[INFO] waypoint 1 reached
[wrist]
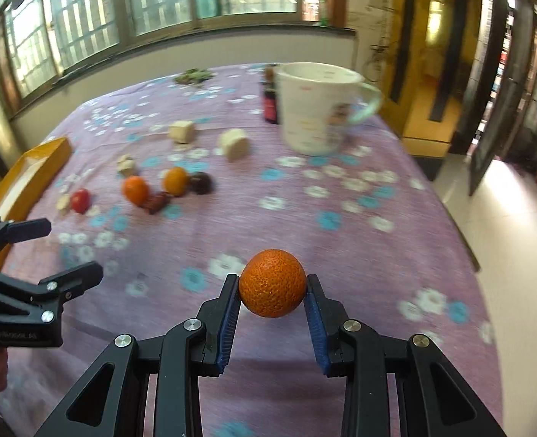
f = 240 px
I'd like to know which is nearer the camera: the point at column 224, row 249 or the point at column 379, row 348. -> The point at column 379, row 348
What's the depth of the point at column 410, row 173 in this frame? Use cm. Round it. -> 25 cm
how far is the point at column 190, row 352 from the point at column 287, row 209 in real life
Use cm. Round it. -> 18 cm
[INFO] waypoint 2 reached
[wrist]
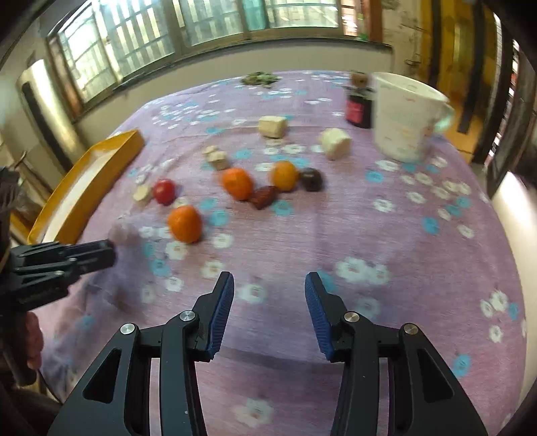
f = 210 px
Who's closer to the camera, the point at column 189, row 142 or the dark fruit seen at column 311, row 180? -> The dark fruit seen at column 311, row 180
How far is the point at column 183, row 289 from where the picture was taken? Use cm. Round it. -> 17 cm
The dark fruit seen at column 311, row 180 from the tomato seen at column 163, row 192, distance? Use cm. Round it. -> 17 cm
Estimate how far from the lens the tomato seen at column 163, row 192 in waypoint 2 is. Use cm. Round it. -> 22 cm
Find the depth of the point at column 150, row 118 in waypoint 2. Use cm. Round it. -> 48 cm
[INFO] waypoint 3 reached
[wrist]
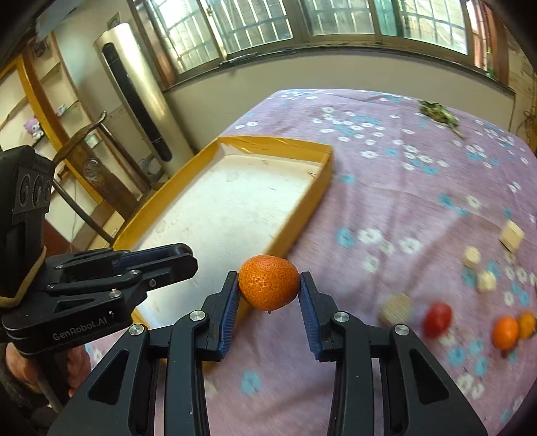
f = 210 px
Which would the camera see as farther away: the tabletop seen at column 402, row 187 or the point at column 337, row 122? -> The point at column 337, row 122
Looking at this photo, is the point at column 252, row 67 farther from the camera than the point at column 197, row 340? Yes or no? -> Yes
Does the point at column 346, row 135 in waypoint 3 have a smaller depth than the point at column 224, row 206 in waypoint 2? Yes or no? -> No
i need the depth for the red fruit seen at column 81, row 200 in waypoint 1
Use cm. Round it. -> 23 cm
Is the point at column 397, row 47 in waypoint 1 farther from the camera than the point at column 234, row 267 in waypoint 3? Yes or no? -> Yes
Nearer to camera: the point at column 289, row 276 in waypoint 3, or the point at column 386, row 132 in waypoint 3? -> The point at column 289, row 276 in waypoint 3
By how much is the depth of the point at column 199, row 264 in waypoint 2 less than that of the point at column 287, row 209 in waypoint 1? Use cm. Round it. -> 5 cm
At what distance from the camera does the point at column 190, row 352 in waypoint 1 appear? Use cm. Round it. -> 6 cm
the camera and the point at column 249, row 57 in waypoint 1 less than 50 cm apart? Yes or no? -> No
